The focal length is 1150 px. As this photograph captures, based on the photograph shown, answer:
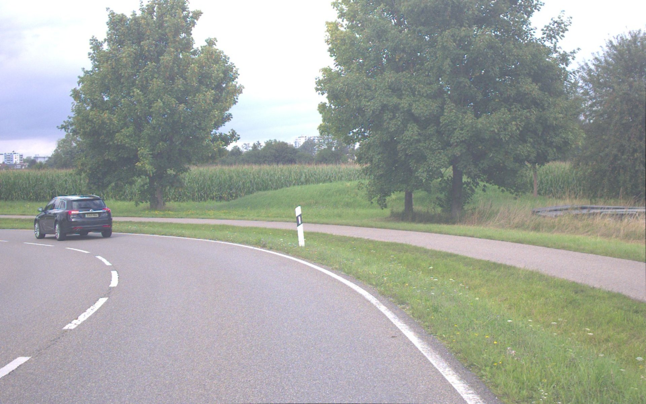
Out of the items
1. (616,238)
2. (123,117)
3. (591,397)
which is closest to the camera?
(591,397)

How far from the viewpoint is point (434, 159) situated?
38875mm

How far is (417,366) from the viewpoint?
9496mm

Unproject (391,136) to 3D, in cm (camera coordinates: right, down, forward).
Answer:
(240, -206, 3930)

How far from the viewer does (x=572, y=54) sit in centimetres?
4103

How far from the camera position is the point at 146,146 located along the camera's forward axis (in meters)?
56.6

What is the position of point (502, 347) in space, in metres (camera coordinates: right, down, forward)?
(1.59, 1.30, 10.13)

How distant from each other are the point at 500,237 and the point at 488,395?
2321cm

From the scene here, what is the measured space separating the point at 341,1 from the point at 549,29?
25.8ft

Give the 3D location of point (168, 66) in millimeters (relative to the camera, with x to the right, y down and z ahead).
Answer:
(-7622, -6526, 57568)

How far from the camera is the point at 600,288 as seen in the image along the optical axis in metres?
17.8

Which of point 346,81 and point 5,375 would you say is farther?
point 346,81

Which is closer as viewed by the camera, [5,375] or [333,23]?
[5,375]

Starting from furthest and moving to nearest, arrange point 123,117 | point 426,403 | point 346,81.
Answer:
point 123,117 > point 346,81 > point 426,403

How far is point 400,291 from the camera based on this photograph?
49.5 ft

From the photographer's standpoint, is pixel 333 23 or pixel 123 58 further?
pixel 123 58

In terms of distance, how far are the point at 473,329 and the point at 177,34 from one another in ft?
161

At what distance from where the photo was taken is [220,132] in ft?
186

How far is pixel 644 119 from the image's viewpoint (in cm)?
5103

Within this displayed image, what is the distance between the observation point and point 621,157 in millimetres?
50292

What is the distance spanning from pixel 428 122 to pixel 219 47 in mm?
20173

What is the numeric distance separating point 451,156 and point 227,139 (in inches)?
789

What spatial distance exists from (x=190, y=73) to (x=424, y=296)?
1758 inches
